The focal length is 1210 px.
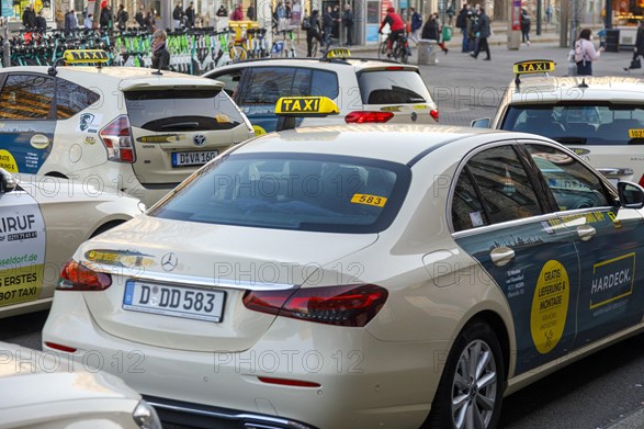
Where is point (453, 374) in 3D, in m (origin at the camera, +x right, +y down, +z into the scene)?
(0.54, 0.66, 5.01)

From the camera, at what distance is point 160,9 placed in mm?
55697

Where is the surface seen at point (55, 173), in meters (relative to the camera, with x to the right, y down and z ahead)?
(-2.32, -0.35, 10.52)

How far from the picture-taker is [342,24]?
49.7 metres

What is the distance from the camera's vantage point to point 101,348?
16.0ft

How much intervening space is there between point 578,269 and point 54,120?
19.5 feet

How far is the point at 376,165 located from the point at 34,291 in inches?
118

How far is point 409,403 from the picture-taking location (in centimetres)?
478

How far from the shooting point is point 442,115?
79.1 feet

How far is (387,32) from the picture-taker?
40603 mm

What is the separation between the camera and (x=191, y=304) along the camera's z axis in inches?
185

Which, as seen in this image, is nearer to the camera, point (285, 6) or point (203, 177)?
point (203, 177)

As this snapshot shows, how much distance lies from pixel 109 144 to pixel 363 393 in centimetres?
616

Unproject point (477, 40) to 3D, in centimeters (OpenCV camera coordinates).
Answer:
(554, -621, 4310)

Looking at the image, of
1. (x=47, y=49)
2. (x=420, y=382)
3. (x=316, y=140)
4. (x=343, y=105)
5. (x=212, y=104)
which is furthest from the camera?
(x=47, y=49)

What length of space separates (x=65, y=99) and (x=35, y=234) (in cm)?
338

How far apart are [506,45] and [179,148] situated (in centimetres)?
4623

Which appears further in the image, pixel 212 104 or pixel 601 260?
pixel 212 104

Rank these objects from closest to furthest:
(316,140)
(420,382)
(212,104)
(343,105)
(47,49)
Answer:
1. (420,382)
2. (316,140)
3. (212,104)
4. (343,105)
5. (47,49)

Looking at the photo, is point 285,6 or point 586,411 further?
point 285,6

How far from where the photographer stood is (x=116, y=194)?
844 cm

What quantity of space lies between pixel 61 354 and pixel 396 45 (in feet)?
113

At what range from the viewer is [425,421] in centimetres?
495
